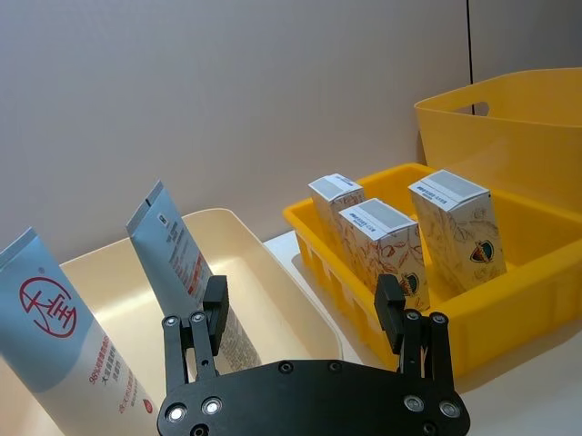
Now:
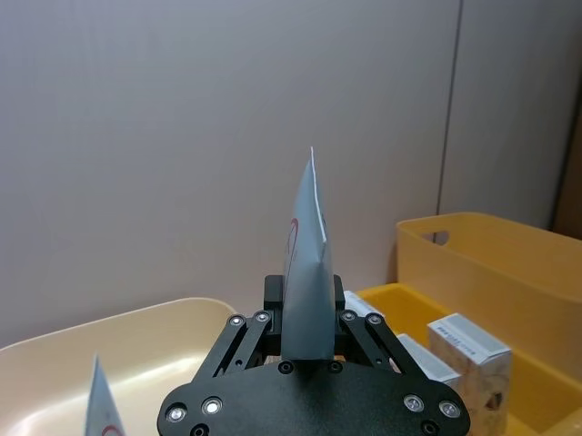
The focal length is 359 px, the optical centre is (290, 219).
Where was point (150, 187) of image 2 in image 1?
[135, 113]
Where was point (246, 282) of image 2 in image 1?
[257, 191]
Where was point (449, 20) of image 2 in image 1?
out of view
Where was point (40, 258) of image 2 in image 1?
[64, 193]
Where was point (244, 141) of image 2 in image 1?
[213, 48]
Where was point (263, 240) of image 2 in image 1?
[262, 146]
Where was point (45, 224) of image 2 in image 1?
[57, 163]
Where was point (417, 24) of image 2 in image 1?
out of view
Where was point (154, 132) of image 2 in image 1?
[121, 59]
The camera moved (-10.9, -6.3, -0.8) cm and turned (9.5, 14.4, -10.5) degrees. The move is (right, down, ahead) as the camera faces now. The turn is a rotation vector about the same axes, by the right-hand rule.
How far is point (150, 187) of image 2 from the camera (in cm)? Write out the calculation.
Same point in image 1: (135, 113)
Lens distortion: small
Without the rotation = (135, 113) rotated by (-9.5, -14.4, 10.5) degrees = (43, 127)
Parallax in x = 43 − 150 = -107 px
Pixels from centre = 43 − 290 = -247 px
Depth = (focal length × move right − pixels from centre × move ahead) ÷ parallax = (359 × (-10.9) − (-247) × (-0.8)) ÷ (-107) = (-3913.1 − 197.6) ÷ (-107) = -4110.7 ÷ (-107) = 38.4 cm
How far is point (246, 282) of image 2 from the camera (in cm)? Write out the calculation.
Same point in image 1: (257, 191)
Lens distortion: small
Without the rotation = (257, 191) rotated by (-9.5, -14.4, 10.5) degrees = (163, 236)
Parallax in x = 163 − 246 = -83 px
Pixels from centre = 163 − 290 = -127 px
Depth = (focal length × move right − pixels from centre × move ahead) ÷ parallax = (359 × (-10.9) − (-127) × (-0.8)) ÷ (-83) = (-3913.1 − 101.6) ÷ (-83) = -4014.7 ÷ (-83) = 48.4 cm
